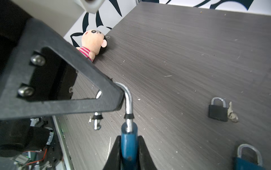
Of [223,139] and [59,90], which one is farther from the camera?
[223,139]

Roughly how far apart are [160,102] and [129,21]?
0.472m

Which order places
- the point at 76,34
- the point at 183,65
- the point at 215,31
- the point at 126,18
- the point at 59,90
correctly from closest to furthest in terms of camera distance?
the point at 59,90 < the point at 183,65 < the point at 215,31 < the point at 76,34 < the point at 126,18

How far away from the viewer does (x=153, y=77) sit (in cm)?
31.9

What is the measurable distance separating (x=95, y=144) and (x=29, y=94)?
0.873 ft

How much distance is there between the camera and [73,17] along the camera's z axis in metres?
0.101

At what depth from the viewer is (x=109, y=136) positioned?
27.6cm

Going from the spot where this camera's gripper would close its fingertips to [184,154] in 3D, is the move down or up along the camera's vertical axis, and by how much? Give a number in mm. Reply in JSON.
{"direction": "down", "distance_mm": 90}

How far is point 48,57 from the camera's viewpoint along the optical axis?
69mm

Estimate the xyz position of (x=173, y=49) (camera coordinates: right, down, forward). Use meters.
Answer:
(0.162, -0.126, 0.348)

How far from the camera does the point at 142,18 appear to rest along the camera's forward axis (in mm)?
499

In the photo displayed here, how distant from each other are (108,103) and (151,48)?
14.32 inches

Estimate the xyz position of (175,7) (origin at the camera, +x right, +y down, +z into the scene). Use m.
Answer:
(0.224, -0.359, 0.461)

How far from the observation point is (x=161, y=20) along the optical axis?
0.445 metres

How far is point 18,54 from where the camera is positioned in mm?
61

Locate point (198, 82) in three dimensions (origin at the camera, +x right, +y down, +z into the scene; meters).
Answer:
(0.194, -0.010, 0.267)

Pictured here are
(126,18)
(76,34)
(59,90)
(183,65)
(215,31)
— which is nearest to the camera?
(59,90)

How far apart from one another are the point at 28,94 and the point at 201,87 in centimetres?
32.9

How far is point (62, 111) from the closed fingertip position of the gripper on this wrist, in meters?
0.064

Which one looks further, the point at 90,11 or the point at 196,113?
the point at 196,113

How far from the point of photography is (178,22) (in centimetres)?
40.5

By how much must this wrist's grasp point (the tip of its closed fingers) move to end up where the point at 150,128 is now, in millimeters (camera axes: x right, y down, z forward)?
(57, 54, 157)

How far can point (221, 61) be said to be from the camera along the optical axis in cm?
27.3

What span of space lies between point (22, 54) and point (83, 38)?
0.421 meters

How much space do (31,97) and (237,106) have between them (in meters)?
0.352

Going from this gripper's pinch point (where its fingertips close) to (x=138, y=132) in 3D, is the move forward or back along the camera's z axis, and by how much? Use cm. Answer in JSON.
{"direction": "forward", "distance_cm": 16.2}

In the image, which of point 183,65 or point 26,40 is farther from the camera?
point 183,65
